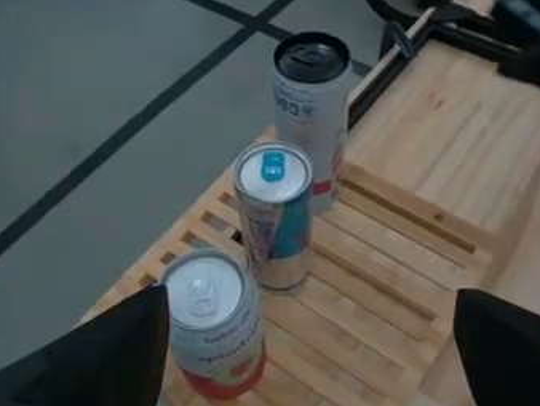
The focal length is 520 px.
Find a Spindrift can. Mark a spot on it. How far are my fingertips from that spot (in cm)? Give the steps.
Where the fingertips would meet: pixel (326, 317), depth: about 11.0 cm
Spindrift can: pixel (312, 55), depth: about 36.4 cm
Ahead = object depth - fingertip depth = 36.4 - 11.0 = 25.4 cm
Right of the fingertips: about 1.4 cm
Down from the fingertips: about -14.0 cm
Total distance = sqrt(ahead^2 + right^2 + down^2) = sqrt(25.4^2 + 1.4^2 + (-14.0)^2) = 29.0 cm
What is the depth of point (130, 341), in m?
0.081
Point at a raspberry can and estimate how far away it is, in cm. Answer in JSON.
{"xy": [213, 288], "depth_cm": 30.5}
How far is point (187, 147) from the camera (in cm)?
186.4
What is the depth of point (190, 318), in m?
0.297
